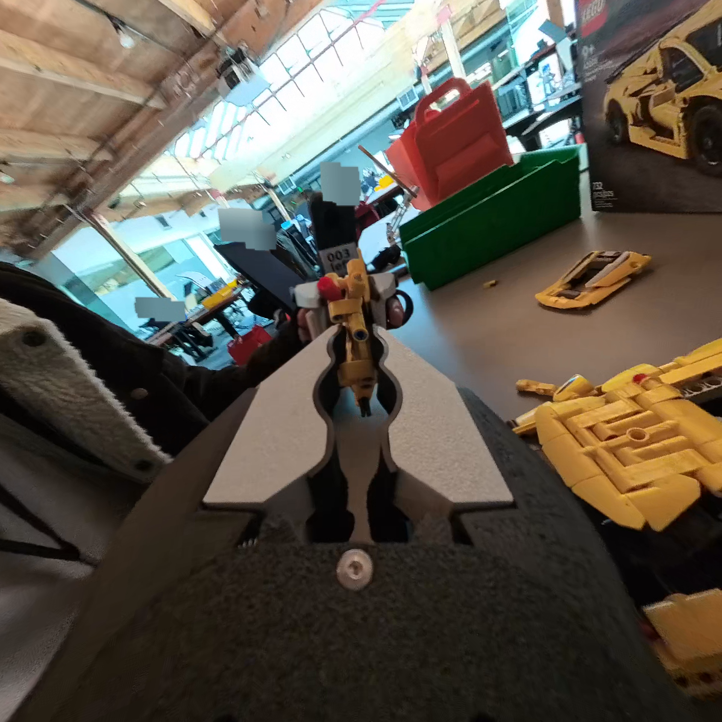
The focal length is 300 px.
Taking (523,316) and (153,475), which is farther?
(523,316)

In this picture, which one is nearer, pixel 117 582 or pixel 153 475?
pixel 117 582

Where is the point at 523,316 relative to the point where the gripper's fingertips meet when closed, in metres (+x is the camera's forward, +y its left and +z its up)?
(0.210, -0.195, 0.038)

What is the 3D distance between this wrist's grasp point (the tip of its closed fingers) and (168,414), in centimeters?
32.1

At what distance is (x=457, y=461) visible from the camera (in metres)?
0.072

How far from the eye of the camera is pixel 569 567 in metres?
0.053

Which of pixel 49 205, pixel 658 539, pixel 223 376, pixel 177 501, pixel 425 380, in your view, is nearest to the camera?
pixel 177 501

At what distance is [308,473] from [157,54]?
5953 mm

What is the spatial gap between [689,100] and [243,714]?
1.739ft

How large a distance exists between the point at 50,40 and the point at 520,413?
520.0 centimetres

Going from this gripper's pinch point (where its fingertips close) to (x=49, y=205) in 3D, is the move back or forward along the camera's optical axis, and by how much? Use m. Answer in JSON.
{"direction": "forward", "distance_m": 4.402}

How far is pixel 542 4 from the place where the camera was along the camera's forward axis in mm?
3712

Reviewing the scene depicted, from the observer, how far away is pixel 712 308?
243 millimetres

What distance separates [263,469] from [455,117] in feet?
3.765

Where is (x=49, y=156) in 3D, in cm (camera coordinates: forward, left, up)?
(374.1, 385.2, 251.9)

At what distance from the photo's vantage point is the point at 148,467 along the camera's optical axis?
1.022 ft

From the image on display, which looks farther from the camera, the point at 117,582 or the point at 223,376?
the point at 223,376

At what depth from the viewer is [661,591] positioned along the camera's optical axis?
0.115 m

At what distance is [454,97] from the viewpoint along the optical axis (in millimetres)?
1977

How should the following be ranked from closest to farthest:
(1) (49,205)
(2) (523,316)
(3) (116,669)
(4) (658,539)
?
(3) (116,669), (4) (658,539), (2) (523,316), (1) (49,205)

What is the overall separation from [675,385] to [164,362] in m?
0.498

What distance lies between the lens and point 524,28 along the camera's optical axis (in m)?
4.445

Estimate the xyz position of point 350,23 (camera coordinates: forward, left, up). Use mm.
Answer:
(4655, 159, 5192)

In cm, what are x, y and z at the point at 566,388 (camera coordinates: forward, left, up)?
(19.1, -12.9, -1.7)

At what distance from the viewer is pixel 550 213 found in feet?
1.596

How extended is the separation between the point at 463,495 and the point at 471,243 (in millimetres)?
529

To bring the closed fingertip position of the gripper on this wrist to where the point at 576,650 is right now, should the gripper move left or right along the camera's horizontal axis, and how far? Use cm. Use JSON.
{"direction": "right", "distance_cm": 3.0}
